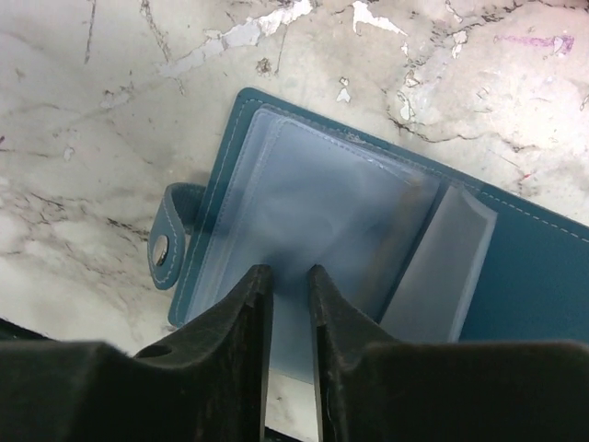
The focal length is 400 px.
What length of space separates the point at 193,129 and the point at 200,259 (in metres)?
0.051

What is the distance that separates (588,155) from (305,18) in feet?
0.372

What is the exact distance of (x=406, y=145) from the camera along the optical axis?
14.7cm

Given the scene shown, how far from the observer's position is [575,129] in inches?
5.50

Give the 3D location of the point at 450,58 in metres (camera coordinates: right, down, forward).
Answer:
(0.055, -0.057, 0.138)

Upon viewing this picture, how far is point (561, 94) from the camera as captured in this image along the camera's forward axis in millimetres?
137

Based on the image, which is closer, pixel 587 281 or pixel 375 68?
pixel 587 281

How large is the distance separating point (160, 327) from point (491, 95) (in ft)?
0.534

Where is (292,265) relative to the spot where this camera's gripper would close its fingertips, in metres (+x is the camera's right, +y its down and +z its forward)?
(0.001, -0.002, 0.006)

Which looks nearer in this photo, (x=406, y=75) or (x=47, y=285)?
(x=406, y=75)

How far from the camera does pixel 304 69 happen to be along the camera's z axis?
0.143m

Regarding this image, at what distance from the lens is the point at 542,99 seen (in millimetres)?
138

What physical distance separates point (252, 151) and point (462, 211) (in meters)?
0.076

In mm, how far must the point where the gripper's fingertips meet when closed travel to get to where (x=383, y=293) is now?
37

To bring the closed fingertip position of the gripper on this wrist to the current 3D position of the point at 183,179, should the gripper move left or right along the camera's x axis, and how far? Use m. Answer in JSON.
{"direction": "left", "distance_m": 0.042}

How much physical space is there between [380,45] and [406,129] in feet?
0.100

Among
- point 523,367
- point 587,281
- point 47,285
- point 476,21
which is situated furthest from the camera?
point 47,285

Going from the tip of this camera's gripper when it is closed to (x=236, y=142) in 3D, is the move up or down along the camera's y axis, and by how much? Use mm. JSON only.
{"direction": "up", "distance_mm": 49}

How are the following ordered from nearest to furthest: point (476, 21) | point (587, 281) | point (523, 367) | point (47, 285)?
point (523, 367), point (587, 281), point (476, 21), point (47, 285)

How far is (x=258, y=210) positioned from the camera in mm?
152

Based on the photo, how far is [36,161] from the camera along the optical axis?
0.531 feet

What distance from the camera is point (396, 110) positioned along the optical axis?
0.144 meters

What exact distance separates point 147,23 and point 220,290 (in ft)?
0.341

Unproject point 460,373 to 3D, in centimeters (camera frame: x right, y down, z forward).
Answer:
(1.3, 1.2, 3.1)

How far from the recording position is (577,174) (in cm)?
14.4

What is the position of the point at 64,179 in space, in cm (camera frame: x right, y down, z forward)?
(-9.3, -1.7, 16.3)
